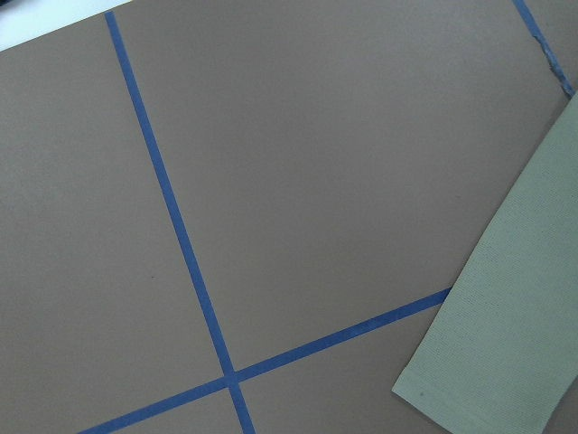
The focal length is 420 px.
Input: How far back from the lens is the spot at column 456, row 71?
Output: roughly 16.5 in
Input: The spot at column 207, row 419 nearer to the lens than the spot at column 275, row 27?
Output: yes
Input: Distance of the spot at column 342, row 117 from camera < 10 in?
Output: no
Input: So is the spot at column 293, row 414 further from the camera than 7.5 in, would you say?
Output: yes
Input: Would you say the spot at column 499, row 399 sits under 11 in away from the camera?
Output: no
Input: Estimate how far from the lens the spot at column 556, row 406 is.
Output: roughly 14.2 in
